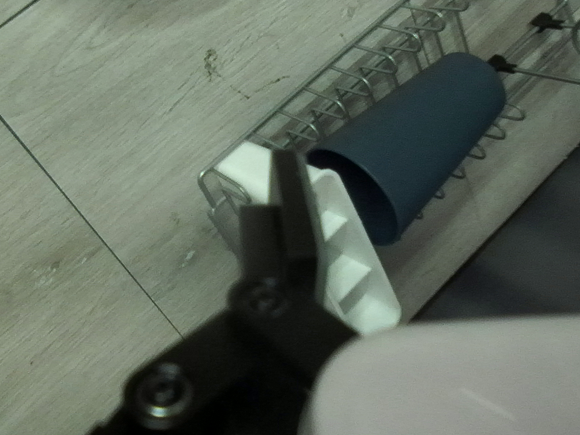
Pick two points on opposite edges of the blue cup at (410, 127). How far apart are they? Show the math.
Real span ≈ 7.2 cm
Opposite edges: (385, 96), (449, 175)
Span in the image = √((449 - 385)² + (175 - 96)²) = 102 px
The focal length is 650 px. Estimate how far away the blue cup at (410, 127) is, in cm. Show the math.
Depth = focal length × real span / span in the image = 650 × 7.2 / 102 = 45.9 cm
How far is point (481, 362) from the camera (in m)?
0.078
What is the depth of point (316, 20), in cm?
48.5
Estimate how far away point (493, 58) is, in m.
0.596
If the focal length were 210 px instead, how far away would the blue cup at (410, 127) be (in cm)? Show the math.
Depth = focal length × real span / span in the image = 210 × 7.2 / 102 = 14.8 cm
